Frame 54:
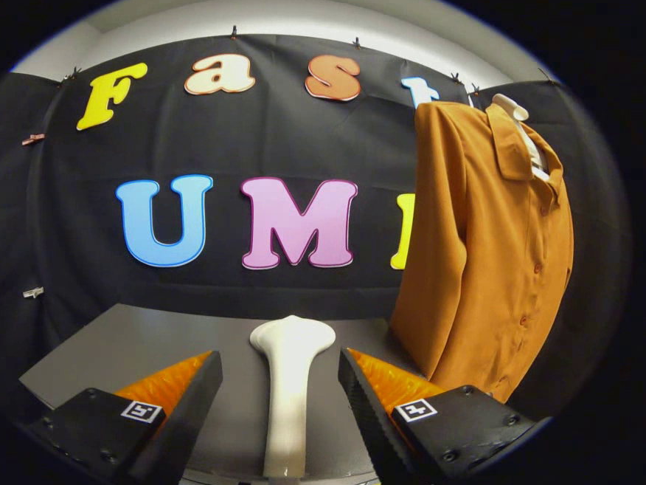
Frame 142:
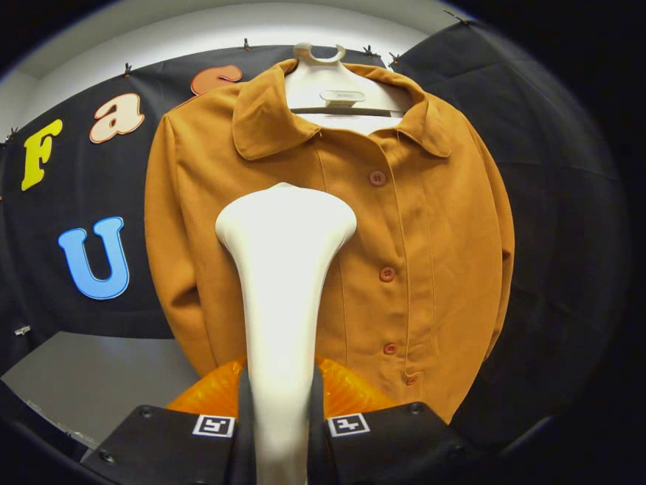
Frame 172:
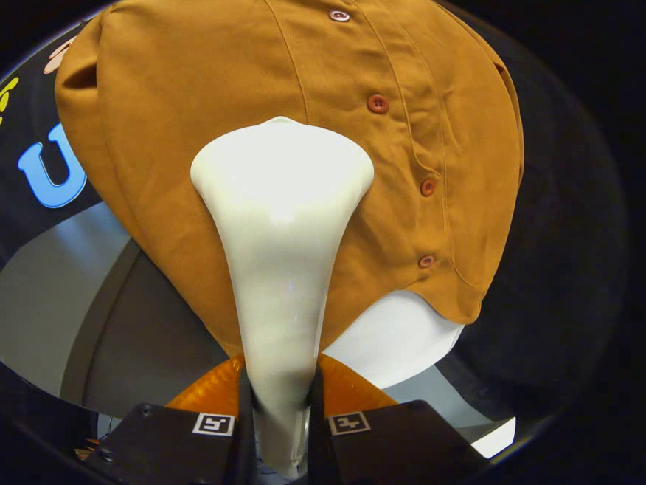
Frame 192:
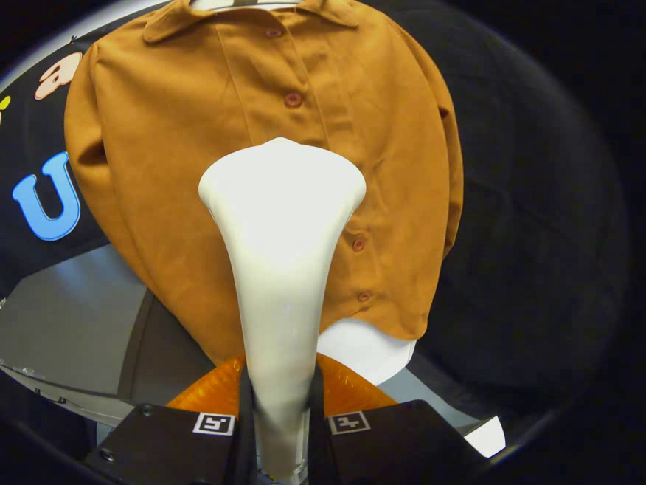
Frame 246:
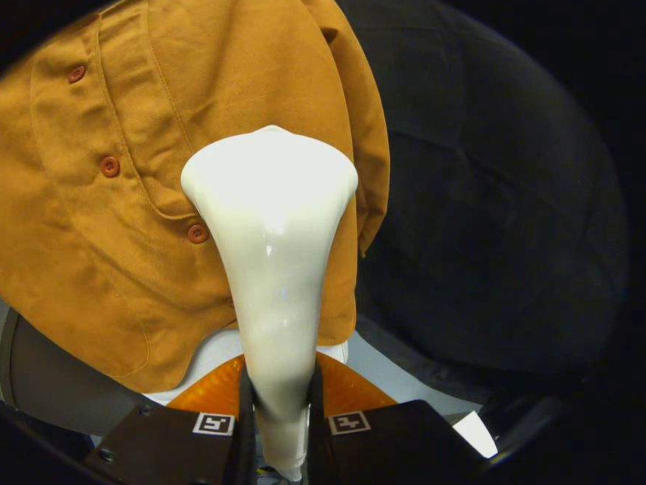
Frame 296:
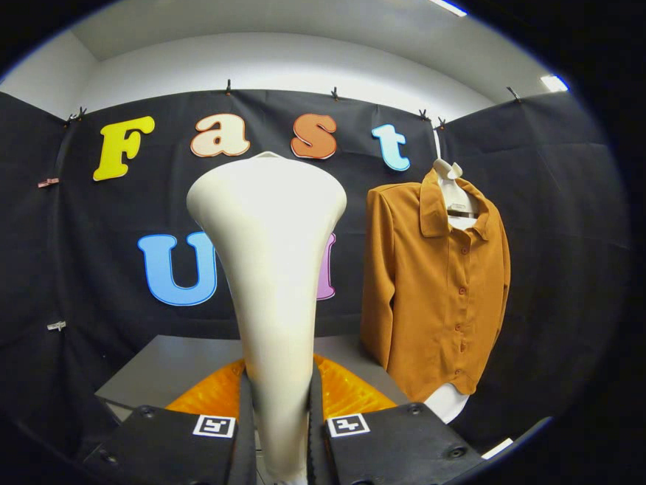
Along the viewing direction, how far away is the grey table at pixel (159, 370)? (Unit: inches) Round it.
13

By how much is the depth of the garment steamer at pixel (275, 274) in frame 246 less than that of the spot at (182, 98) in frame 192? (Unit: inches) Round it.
2

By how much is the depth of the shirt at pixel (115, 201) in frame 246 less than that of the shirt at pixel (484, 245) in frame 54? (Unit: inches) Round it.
5

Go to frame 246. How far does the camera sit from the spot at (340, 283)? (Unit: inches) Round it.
9

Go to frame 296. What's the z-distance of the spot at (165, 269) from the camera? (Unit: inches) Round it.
30

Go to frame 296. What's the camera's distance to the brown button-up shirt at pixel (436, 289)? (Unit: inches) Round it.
18

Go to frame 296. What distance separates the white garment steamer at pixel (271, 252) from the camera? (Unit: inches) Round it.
4

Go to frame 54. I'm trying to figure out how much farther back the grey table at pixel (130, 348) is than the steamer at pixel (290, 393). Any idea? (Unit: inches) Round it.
2

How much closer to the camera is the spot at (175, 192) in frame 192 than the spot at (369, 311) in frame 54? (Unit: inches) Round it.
24

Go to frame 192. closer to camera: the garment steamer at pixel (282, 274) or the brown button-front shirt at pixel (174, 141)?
garment steamer

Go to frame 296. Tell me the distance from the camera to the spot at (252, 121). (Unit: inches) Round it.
34

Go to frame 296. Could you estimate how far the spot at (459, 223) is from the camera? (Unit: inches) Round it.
19

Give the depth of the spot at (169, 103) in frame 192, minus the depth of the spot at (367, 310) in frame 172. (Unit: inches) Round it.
-3

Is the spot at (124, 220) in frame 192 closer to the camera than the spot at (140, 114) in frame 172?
No.

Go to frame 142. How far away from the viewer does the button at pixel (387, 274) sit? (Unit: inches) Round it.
9

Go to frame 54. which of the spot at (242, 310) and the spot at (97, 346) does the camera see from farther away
spot at (242, 310)

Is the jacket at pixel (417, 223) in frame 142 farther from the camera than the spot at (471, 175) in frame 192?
No.

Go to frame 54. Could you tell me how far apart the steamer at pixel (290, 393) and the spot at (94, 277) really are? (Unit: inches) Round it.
33

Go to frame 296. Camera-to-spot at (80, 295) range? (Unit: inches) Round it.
23

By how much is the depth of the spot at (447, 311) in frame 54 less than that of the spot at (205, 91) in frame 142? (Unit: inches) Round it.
15

